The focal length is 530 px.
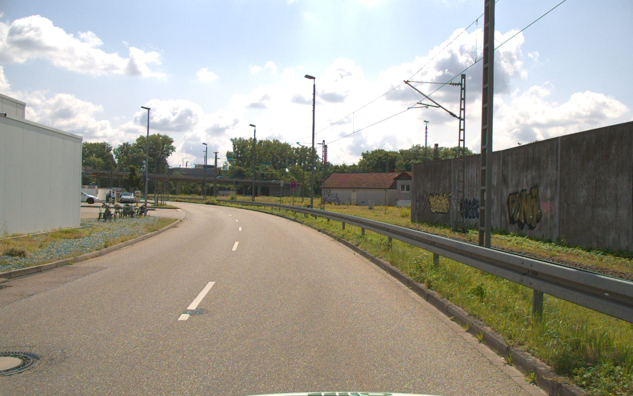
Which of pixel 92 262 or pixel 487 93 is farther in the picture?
pixel 92 262

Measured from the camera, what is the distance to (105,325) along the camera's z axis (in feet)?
20.9

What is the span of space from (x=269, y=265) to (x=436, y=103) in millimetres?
17648

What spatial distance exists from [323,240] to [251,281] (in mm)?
9384

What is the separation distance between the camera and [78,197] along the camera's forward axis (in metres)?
20.0

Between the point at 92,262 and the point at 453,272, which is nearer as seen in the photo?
the point at 453,272

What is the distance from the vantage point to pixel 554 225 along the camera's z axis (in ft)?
69.6

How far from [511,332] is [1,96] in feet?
62.2

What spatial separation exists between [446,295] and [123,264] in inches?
310

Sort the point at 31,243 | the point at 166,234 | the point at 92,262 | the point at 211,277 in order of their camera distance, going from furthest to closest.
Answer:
the point at 166,234 > the point at 31,243 > the point at 92,262 > the point at 211,277

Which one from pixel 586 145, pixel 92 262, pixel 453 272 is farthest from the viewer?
pixel 586 145

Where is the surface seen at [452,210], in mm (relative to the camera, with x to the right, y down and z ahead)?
(7997, 930, 32611)

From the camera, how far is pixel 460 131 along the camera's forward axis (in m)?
27.2

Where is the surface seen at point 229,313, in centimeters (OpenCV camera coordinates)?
(-120, 149, 698)

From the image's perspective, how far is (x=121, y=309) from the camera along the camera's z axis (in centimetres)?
721

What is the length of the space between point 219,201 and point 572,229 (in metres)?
64.5

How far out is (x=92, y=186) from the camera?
79229 millimetres

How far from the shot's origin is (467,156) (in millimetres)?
30666

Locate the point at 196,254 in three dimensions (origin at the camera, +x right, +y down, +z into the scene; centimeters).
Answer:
(-336, 153, 1426)

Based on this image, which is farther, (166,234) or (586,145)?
(166,234)

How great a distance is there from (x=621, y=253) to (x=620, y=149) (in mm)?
3166

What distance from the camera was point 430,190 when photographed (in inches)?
1403

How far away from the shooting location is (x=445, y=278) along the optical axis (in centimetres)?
837
